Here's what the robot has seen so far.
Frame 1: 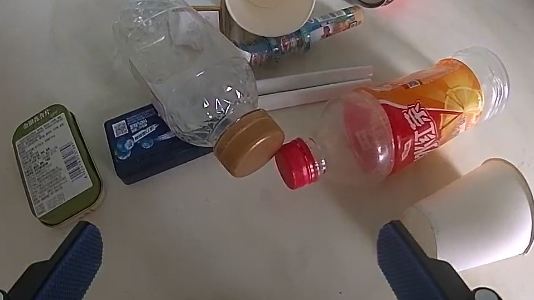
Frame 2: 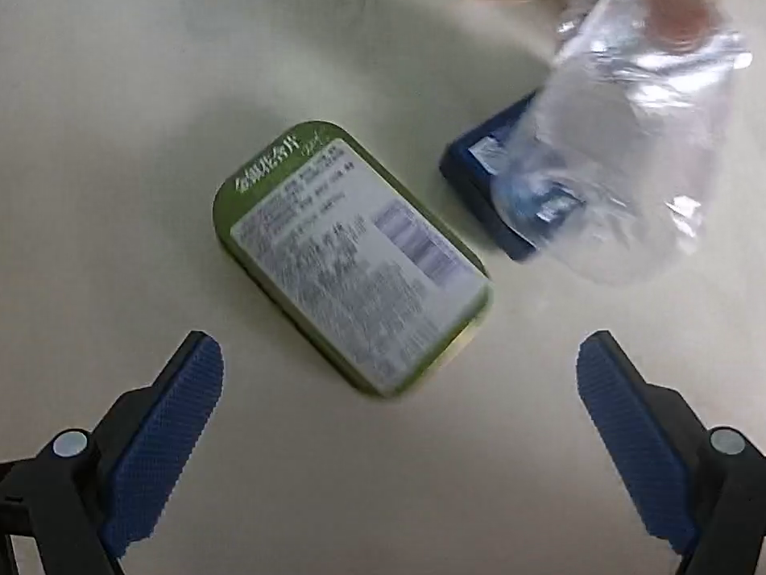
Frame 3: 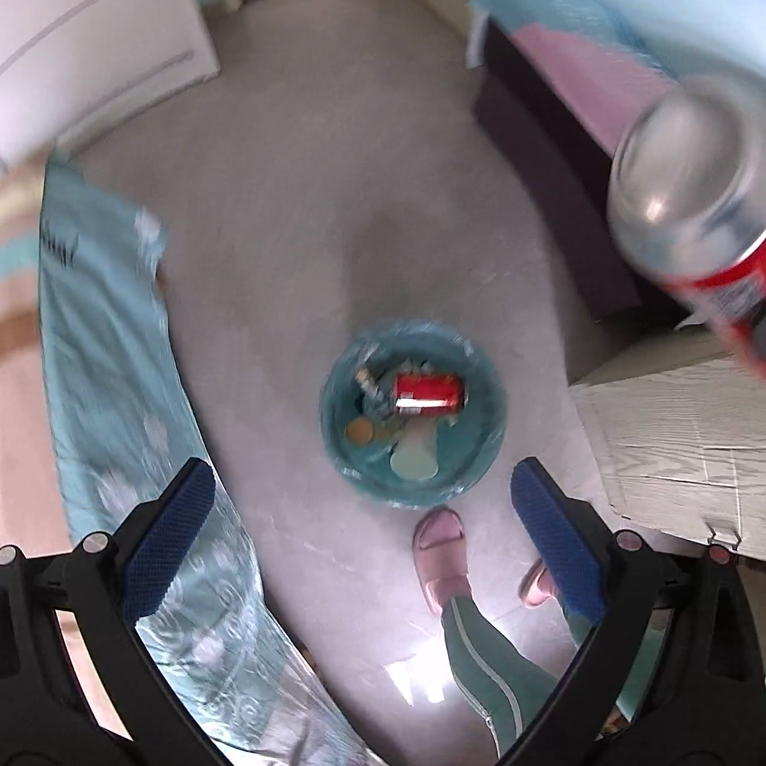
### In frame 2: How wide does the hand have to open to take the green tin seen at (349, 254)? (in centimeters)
That'd be about 5.9 cm.

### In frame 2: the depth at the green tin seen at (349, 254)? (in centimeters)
Maybe 16.1 cm.

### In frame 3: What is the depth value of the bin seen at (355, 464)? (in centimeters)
Approximately 48.3 cm.

